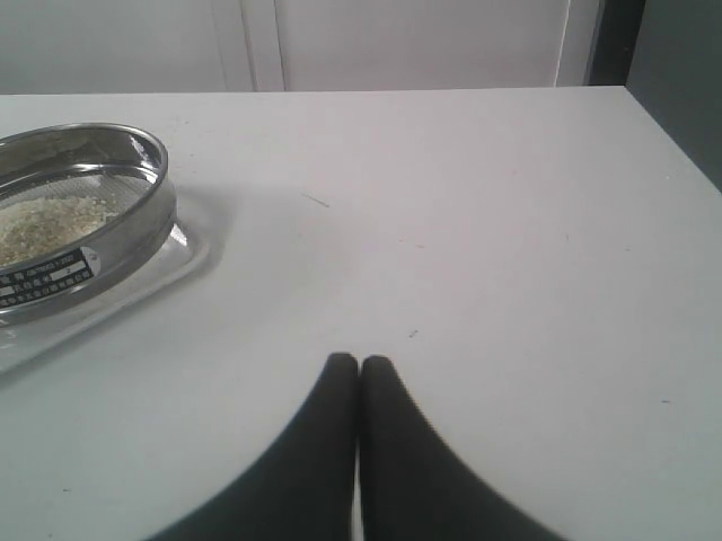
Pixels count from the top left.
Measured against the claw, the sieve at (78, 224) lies left.
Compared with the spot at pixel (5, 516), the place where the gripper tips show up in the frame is higher.
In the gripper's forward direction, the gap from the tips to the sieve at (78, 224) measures 34.2 centimetres.
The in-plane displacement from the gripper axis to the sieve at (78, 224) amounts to 22.8 centimetres left and 7.6 centimetres down.
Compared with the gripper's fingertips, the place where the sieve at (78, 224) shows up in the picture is higher.
